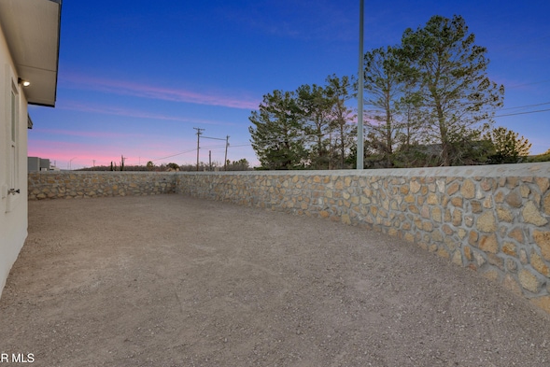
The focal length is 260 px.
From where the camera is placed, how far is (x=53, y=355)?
1.73m

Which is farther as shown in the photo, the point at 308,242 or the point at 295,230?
the point at 295,230

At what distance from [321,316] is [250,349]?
742 millimetres

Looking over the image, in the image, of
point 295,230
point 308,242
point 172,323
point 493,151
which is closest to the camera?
point 172,323

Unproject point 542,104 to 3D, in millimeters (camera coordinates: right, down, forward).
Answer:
(14143, -4239, 14240)

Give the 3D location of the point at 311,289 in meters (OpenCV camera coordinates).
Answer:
(0.38, 1.12, 2.84)

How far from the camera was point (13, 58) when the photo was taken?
333 cm

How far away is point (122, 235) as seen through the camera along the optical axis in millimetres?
4949

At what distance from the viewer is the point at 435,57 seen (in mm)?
14372

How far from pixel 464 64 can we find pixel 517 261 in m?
15.3

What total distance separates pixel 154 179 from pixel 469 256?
13.9m

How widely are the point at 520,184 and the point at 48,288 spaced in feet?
16.0

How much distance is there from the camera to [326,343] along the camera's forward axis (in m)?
1.99

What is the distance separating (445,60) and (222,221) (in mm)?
14942

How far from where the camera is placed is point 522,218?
103 inches

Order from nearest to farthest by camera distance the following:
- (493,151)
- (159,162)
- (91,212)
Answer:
(91,212), (493,151), (159,162)

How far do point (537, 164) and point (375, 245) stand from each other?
2.20 meters

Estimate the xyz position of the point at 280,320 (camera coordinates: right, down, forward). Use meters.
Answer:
(0.04, 1.16, 2.25)

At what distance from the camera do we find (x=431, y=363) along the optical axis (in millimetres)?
1804

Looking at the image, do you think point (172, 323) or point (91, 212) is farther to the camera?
point (91, 212)

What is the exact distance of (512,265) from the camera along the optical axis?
2703 mm

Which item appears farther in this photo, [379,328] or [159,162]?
[159,162]

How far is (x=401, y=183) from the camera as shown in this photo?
4.62 m
